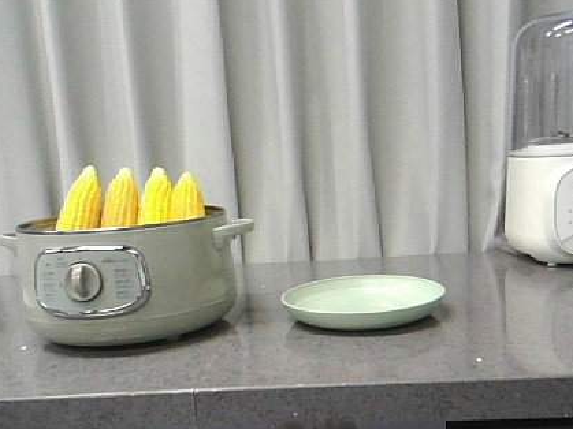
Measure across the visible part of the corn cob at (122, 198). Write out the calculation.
Actual size ≈ 4.0 cm
Endpoints: (106, 196), (138, 200)
Size in pixels = √((138 − 106)² + (200 − 196)²) = 32 px
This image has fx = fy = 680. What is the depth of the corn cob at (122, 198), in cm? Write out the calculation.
Depth = focal length × actual size / size in pixels = 680 × 4.0 / 32 = 85.0 cm
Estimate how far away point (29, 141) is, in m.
1.201
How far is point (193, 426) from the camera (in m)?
0.616
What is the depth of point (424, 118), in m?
1.157
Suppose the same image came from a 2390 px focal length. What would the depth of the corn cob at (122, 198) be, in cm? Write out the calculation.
Depth = focal length × actual size / size in pixels = 2390 × 4.0 / 32 = 298.8 cm
